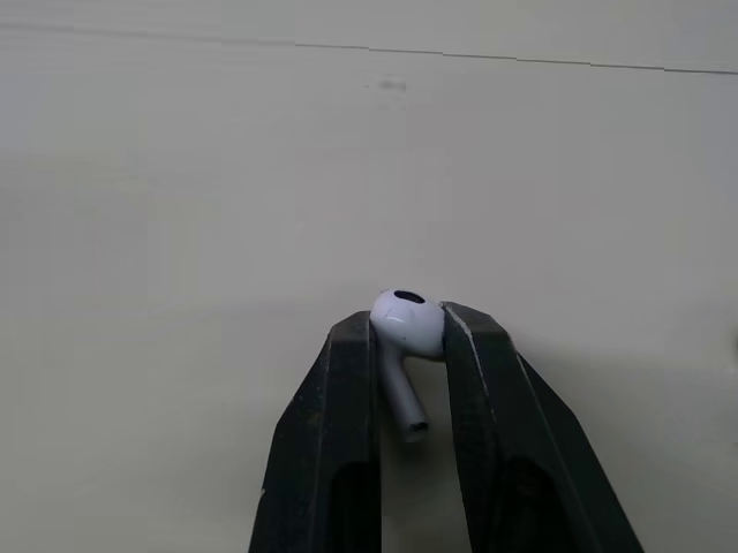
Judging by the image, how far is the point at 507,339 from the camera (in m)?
0.08

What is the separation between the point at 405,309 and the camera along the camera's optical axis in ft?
0.30

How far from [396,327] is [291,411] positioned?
0.100ft

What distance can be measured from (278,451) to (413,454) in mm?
39

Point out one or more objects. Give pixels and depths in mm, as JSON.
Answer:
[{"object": "white earbud", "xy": [407, 335], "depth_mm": 90}]

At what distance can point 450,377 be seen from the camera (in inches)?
3.37

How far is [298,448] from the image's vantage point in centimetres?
6.3

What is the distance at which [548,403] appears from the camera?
6.6 centimetres

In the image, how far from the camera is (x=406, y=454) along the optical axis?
0.09m

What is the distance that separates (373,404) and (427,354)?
29 mm

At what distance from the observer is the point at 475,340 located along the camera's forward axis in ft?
0.25

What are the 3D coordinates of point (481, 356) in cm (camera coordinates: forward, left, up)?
(7.2, -1.7, -1.2)

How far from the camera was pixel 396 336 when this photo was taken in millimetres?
90

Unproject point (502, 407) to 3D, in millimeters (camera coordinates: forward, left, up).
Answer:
(65, -19, -18)
